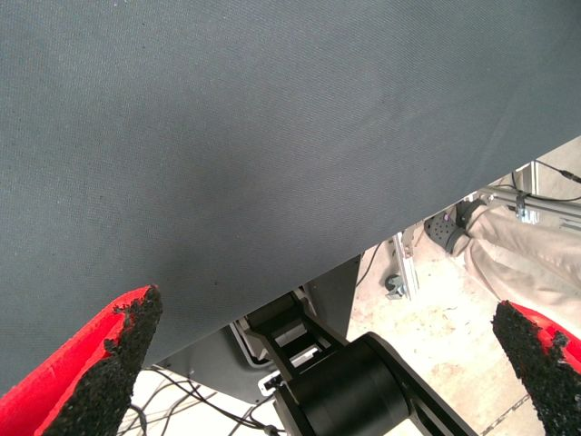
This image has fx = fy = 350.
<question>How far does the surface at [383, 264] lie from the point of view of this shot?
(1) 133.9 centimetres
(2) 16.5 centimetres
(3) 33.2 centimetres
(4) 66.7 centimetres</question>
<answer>1</answer>
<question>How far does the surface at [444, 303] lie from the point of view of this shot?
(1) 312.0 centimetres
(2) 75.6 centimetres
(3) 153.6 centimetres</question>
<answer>3</answer>
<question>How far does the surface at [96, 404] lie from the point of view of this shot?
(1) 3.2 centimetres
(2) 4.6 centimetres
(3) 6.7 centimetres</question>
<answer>3</answer>
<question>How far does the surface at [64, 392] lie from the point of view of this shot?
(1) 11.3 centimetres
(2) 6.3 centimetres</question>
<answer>2</answer>
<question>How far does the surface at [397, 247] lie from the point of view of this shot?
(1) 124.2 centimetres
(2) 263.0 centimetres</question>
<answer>1</answer>
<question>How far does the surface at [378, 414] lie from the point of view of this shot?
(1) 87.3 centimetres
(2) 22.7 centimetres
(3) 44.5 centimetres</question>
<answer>3</answer>
